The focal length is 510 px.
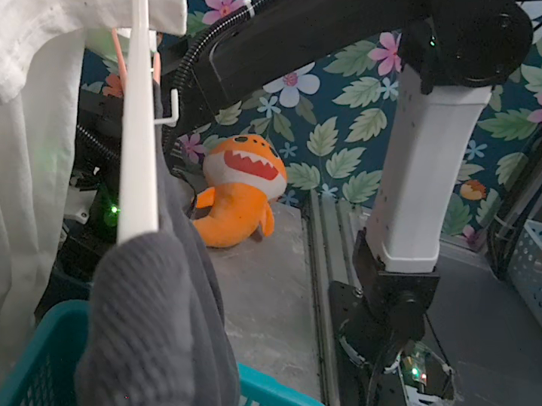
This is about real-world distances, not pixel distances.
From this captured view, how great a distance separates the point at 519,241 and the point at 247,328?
0.504m

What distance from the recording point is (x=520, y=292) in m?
0.916

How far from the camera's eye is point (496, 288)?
36.44 inches

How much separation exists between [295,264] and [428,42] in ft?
1.400

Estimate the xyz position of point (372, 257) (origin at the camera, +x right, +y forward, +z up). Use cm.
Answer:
(9.3, 56.2, -4.9)

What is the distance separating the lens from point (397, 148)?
0.493 metres

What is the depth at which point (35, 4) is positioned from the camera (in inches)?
11.02

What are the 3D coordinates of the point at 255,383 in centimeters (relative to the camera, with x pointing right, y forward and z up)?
(-1.8, 45.5, -14.2)

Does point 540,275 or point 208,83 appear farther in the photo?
point 540,275

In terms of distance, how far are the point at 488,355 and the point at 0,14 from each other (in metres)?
0.732

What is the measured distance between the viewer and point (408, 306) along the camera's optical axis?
563 millimetres

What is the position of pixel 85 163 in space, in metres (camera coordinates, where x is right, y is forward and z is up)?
(-0.172, 0.442, 0.033)

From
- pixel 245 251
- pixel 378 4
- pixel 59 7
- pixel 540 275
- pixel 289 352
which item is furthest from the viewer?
pixel 540 275

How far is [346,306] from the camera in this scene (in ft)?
2.438

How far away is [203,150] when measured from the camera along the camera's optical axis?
0.909 metres

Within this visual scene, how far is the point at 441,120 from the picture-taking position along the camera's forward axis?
45.3 cm

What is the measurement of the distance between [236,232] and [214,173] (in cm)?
9.8

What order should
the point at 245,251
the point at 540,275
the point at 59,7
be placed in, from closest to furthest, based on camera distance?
the point at 59,7
the point at 245,251
the point at 540,275

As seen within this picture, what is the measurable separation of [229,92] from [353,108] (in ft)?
1.602

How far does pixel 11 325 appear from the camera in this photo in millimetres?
417

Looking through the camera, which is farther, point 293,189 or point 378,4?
point 293,189

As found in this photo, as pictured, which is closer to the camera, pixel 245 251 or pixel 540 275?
pixel 245 251

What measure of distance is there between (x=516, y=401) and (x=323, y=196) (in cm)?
37.8
